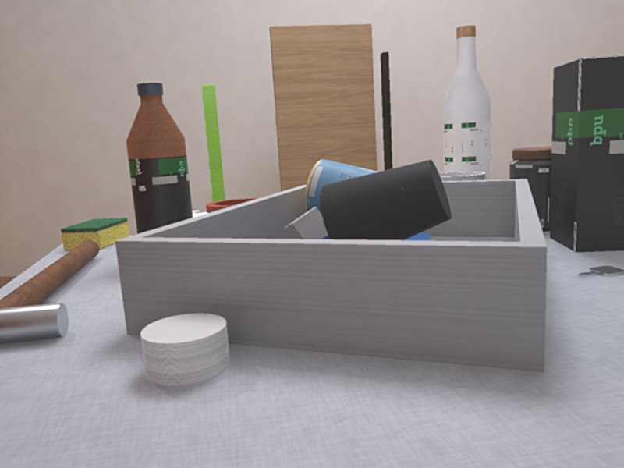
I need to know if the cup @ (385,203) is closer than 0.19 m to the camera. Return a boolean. false
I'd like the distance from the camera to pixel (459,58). 0.855 m
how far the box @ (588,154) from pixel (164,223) 0.483 m
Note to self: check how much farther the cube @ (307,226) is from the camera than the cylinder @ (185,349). 0.237 m
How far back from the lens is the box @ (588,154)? 0.566 m
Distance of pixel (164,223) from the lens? 0.637 m
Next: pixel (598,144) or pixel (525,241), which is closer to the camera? pixel (525,241)
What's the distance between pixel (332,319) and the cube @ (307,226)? 0.214 m
